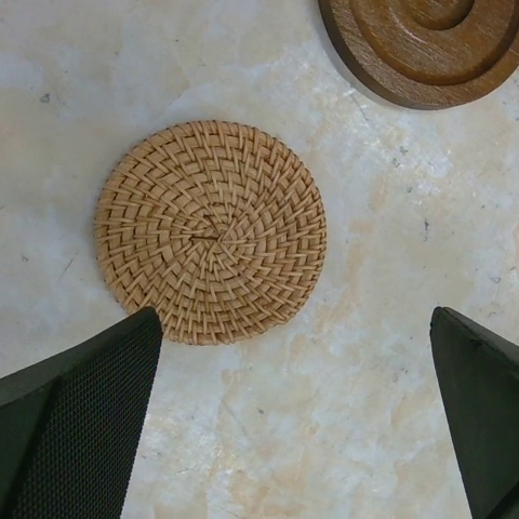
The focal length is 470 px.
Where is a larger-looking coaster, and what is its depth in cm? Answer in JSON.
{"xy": [209, 221], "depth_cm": 19.9}
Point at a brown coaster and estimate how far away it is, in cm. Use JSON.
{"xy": [431, 51], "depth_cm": 21.1}
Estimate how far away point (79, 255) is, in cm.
19.3
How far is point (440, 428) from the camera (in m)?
0.26
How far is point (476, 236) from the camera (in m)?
0.24
